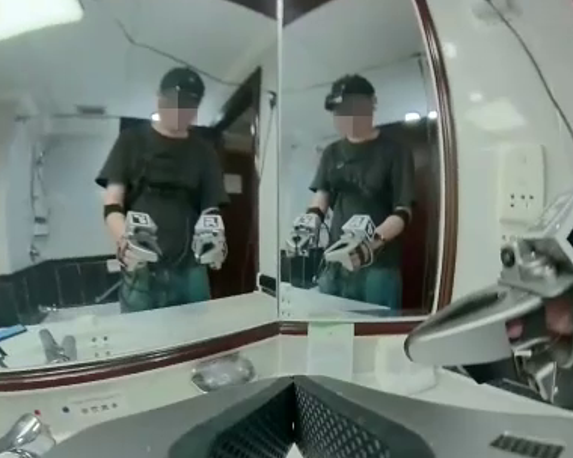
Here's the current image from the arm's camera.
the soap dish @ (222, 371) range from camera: 335 mm
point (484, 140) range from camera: 371 mm
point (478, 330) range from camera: 109 mm
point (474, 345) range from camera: 109 mm
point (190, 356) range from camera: 335 mm
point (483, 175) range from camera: 378 mm
